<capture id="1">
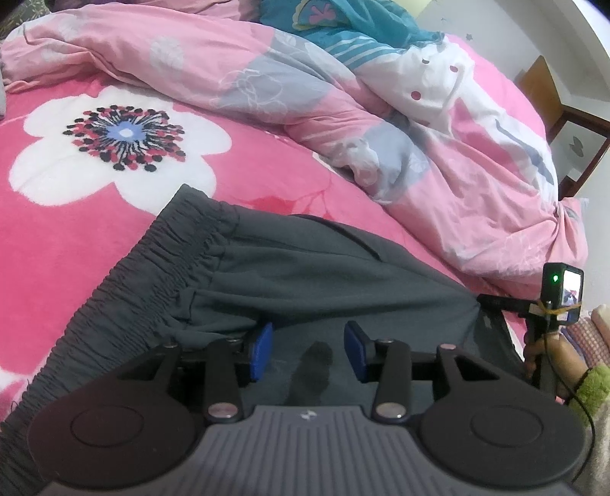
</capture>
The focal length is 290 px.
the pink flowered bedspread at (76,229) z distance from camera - 0.125 metres
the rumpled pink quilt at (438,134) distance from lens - 0.493 metres
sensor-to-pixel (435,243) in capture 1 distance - 0.411 metres
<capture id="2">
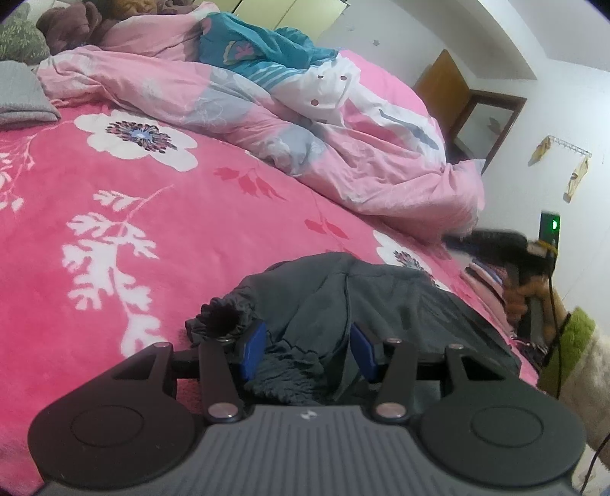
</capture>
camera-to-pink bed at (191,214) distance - 0.267 metres
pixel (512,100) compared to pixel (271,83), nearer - Pixel (271,83)
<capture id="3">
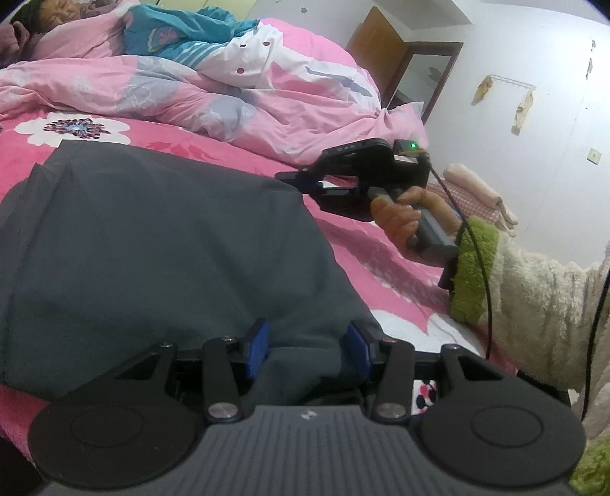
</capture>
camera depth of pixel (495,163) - 1.477 metres
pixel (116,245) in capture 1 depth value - 0.138 metres
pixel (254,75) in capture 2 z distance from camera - 0.670 metres
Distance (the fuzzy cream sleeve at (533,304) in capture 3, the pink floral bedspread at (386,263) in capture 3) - 0.191 metres
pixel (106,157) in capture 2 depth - 0.255 metres
